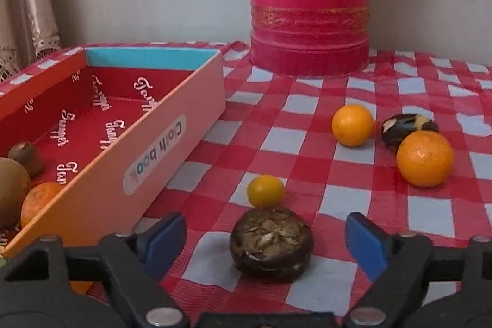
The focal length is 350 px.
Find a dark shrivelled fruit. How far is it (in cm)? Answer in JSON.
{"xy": [271, 243], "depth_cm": 15.4}
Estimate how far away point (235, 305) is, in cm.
15.0
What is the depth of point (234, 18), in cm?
53.6
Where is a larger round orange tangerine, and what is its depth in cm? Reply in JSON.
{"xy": [426, 153], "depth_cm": 20.1}
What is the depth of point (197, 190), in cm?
22.5
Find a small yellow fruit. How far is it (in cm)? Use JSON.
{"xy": [266, 189], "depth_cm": 20.2}
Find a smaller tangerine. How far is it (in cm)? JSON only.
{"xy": [40, 195], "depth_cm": 16.2}
